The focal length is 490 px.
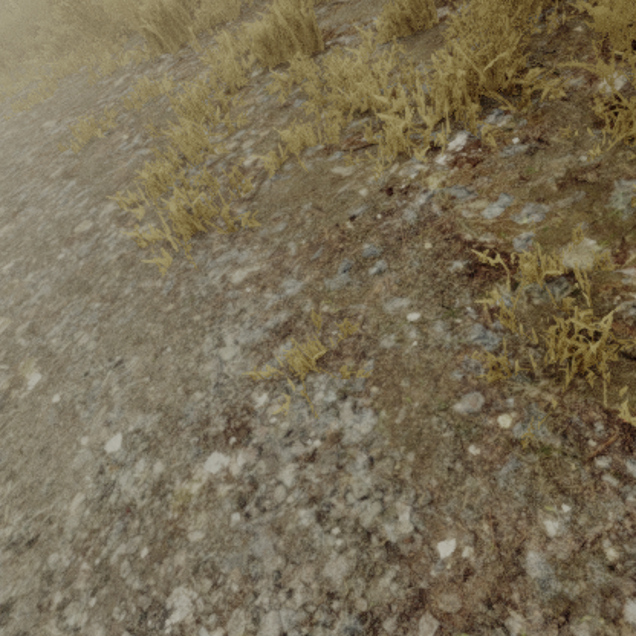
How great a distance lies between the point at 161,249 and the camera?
236cm

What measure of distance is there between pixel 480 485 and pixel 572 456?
0.73 ft

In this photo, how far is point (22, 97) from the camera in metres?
6.39

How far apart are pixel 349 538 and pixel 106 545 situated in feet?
2.63

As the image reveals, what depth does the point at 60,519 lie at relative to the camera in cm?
166

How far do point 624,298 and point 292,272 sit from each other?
117 cm

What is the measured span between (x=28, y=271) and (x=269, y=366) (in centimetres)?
211

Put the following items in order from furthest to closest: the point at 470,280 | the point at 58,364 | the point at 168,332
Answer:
the point at 58,364, the point at 168,332, the point at 470,280

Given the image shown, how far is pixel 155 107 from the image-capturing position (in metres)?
4.02

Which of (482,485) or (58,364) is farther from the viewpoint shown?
(58,364)

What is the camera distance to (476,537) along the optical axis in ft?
3.57

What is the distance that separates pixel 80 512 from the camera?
1641 mm

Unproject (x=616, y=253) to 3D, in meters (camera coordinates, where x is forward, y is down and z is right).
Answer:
(1.41, -0.19, 0.89)

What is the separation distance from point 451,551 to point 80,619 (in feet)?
3.50

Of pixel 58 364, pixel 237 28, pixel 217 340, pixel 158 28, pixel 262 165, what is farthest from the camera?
pixel 158 28

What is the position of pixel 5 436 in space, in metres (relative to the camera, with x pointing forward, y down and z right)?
(2.08, 0.49, -1.28)

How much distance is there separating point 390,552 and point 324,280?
1.02 meters

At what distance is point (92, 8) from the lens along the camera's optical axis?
6.22 meters

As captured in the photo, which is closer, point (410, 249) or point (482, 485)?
point (482, 485)

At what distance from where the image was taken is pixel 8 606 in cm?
152

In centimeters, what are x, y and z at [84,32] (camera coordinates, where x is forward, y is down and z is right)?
(615, -338, -276)

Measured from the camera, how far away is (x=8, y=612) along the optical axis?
1.51 metres

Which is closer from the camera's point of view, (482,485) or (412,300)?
(482,485)
